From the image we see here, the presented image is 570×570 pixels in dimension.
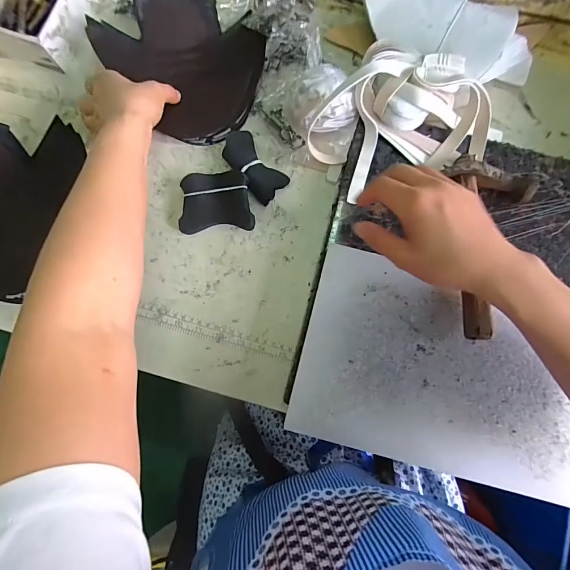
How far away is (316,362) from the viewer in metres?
0.356

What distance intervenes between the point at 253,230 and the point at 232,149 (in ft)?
0.320

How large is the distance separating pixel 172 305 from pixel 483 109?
41.9cm

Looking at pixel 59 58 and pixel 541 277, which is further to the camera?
pixel 59 58

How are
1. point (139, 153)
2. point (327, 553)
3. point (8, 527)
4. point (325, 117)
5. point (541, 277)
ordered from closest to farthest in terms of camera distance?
point (8, 527) < point (327, 553) < point (541, 277) < point (139, 153) < point (325, 117)

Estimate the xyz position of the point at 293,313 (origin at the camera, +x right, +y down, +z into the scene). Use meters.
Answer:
(0.010, 0.033, 0.410)

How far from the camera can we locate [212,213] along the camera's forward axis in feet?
1.360

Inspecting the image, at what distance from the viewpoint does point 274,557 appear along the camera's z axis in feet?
0.667

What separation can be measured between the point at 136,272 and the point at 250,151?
22.6 centimetres

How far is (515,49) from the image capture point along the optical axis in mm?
409

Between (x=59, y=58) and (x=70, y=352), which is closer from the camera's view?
(x=70, y=352)

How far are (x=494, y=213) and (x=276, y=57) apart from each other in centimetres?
32.9

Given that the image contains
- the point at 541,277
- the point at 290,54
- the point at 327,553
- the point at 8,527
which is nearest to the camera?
the point at 8,527

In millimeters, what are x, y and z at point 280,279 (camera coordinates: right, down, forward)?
(-6, -6, 419)

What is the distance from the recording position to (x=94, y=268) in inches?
9.60

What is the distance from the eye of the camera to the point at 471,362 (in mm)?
357

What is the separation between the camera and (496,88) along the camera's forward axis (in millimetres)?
453

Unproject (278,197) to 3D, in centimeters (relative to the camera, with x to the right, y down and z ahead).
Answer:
(-0.8, -10.8, 43.4)

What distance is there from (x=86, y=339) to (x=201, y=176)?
25.8 centimetres

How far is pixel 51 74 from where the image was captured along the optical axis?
0.450 m

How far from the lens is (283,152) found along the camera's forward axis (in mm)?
443

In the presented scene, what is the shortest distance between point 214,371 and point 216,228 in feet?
0.558

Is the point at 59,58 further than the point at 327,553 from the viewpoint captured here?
Yes
